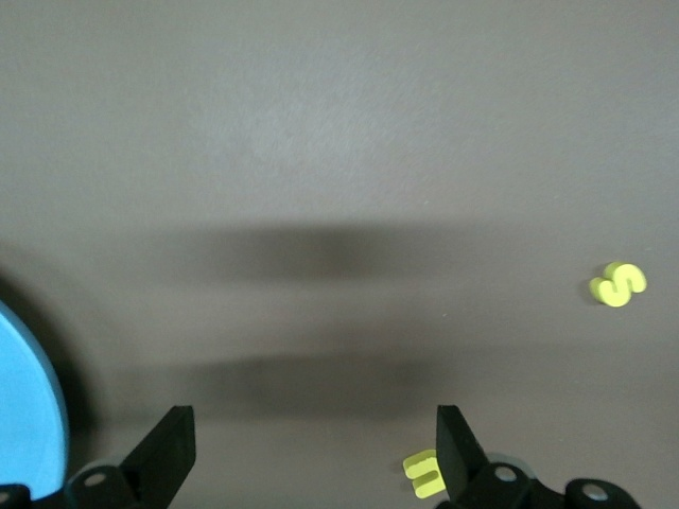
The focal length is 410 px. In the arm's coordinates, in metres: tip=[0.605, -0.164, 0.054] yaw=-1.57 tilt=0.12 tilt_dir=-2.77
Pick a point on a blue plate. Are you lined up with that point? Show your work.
Blue plate: at (34, 423)
Where the gripper would land: (318, 351)
Error right in the picture ≈ -0.148 m
Error up in the picture ≈ -0.030 m
Picture right, in the arm's axes = (cos(yaw), sin(yaw)) = (cos(-1.57), sin(-1.57)) = (0.001, -1.000)
Picture up, in the arm's axes = (-sin(yaw), cos(yaw)) = (1.000, 0.001)
Move = error right · picture right + error up · picture up = -0.148 · (0.001, -1.000) + (-0.030) · (1.000, 0.001) = (-0.030, 0.148) m
Target = tip + move = (0.605, -0.164) + (-0.030, 0.148) = (0.575, -0.016) m
Length of the move = √((-0.030)² + 0.148²) = 0.151 m
Lined up (within 0.02 m)? 0.151 ≥ 0.02, so no
